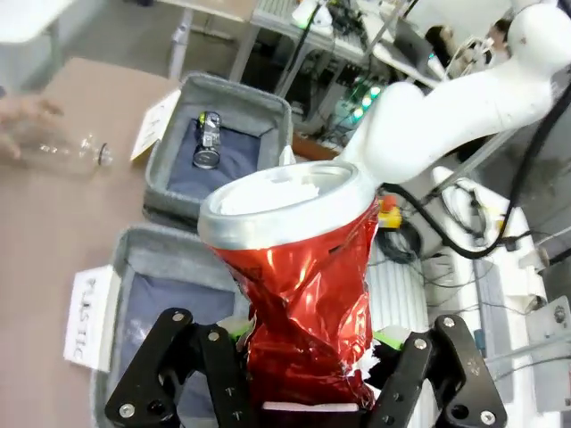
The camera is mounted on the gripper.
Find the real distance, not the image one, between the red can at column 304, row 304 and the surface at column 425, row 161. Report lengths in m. I'd say 0.483 meters.
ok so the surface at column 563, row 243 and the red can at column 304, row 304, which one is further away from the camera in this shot The surface at column 563, row 243.
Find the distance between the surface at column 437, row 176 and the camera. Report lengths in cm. 97.4 centimeters from the camera.
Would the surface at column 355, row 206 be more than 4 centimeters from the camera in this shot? yes
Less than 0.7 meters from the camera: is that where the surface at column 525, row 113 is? yes
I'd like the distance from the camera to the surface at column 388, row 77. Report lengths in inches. It's roughly 62.7 inches from the lens.
